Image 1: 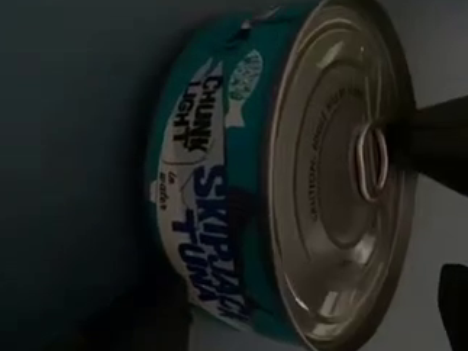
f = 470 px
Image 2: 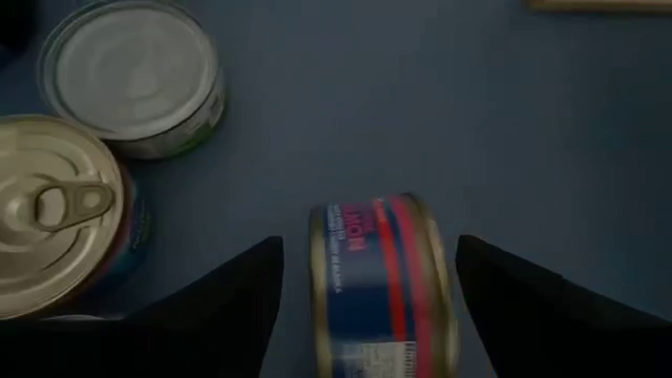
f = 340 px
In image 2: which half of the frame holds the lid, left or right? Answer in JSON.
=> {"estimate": "left"}
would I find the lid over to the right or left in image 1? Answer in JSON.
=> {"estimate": "right"}
